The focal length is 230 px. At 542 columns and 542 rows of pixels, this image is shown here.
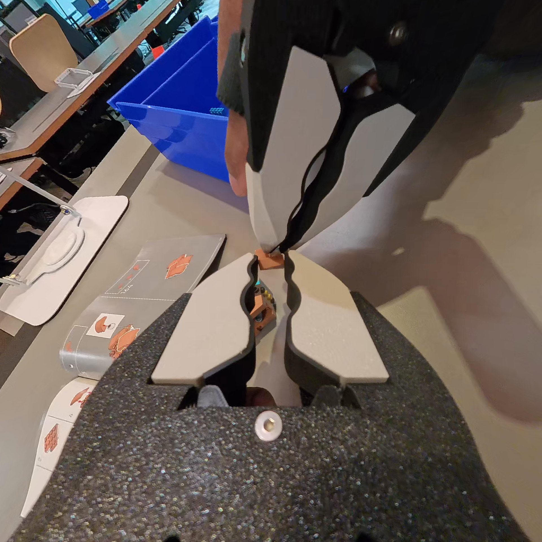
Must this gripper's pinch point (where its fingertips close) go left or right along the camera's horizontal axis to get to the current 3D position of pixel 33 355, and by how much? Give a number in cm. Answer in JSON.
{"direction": "left", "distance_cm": 29.2}

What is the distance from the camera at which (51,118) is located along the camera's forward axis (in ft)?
4.206

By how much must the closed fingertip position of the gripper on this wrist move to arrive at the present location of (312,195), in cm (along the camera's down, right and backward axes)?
(-3.1, 2.3, 2.3)

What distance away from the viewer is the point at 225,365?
67 millimetres

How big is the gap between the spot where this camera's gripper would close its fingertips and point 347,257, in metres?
0.088

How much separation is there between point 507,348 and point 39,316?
19.19 inches

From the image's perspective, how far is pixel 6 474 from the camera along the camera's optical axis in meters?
0.214

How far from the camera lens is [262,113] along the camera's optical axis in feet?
0.266

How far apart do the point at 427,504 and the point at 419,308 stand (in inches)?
5.80

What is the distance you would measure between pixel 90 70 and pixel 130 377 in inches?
92.13

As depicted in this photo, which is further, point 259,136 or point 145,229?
point 145,229

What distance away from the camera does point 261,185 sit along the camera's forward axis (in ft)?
0.329

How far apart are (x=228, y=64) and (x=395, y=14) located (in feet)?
0.190

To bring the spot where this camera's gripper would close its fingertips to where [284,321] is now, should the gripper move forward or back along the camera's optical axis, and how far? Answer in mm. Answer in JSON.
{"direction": "forward", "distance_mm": 49}

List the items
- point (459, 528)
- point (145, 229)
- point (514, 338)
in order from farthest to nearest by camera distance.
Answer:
point (145, 229), point (514, 338), point (459, 528)

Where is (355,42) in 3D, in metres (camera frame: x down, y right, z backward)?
(-0.076, 0.028, -0.076)

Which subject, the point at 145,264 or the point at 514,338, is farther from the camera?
the point at 145,264

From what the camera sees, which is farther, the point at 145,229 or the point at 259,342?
the point at 145,229

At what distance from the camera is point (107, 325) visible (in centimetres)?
20.9

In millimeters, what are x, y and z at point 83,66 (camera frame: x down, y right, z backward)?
(-1525, -1399, -1696)

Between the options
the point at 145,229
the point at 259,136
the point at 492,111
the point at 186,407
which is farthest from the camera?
the point at 145,229

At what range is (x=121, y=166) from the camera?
1.489ft

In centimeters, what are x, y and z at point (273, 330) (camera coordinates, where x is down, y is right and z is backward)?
(5.1, 0.2, -19.2)

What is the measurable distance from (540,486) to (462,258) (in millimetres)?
129

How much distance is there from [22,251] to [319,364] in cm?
224.5

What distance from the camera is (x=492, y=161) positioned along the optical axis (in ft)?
0.642

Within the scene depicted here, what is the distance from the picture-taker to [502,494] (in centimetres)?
11.3
